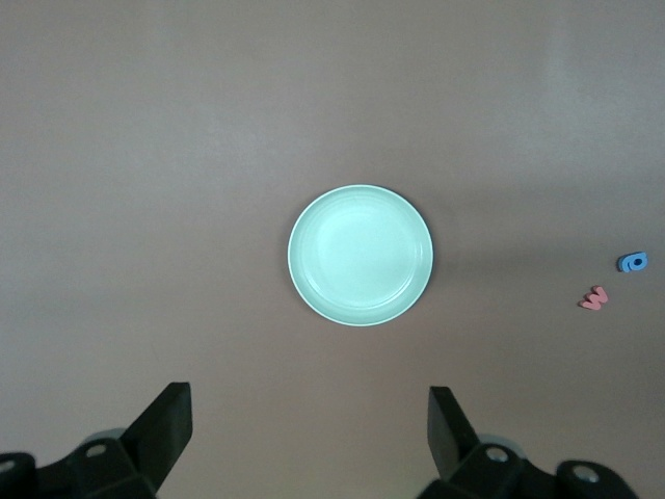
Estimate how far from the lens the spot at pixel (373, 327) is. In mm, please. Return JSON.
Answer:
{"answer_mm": 602}
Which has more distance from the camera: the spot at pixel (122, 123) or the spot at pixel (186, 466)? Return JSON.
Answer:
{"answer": "spot at pixel (186, 466)"}
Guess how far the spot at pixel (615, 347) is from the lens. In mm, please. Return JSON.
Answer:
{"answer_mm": 587}
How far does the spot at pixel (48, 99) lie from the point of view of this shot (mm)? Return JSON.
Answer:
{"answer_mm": 561}
